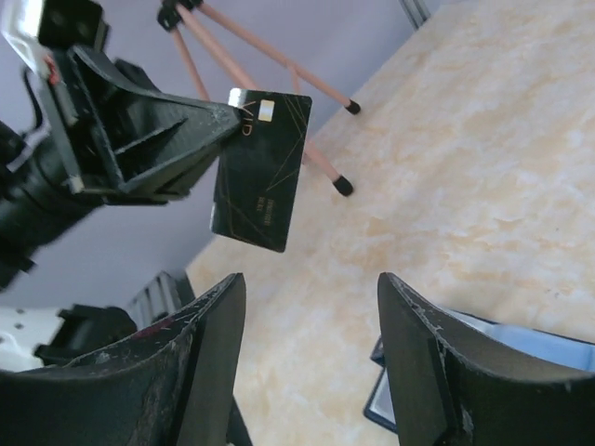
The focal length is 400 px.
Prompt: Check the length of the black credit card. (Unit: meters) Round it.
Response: 0.08

